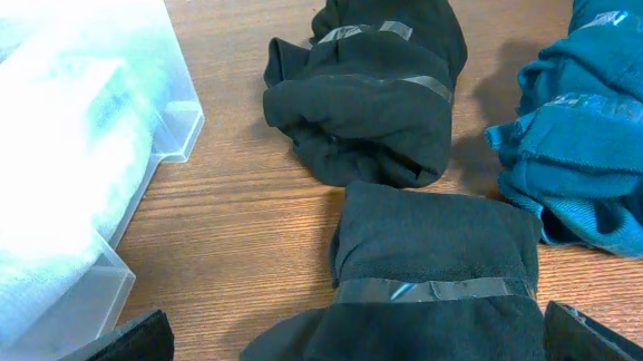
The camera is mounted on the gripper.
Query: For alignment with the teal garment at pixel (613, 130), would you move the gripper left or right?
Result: I'd say right.
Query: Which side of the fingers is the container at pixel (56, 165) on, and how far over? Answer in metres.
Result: About 0.151 m to the left.
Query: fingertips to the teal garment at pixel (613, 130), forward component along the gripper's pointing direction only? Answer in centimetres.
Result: Looks like 11.3 cm.
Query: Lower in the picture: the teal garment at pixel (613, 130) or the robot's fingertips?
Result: In the picture, the robot's fingertips appear lower than the teal garment at pixel (613, 130).
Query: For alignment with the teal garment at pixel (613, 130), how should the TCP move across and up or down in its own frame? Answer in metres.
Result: Move the gripper 0.141 m to the right and 0.025 m up.
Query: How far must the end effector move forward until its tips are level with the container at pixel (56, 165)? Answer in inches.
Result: Around 4.1 in forward.
